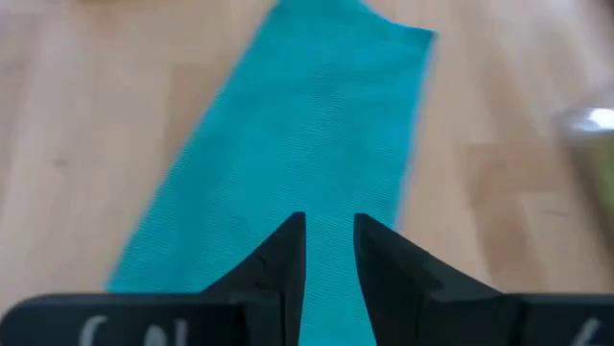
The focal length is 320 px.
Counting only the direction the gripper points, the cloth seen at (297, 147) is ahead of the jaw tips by 5.6 inches.
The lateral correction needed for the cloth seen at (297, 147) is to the left.
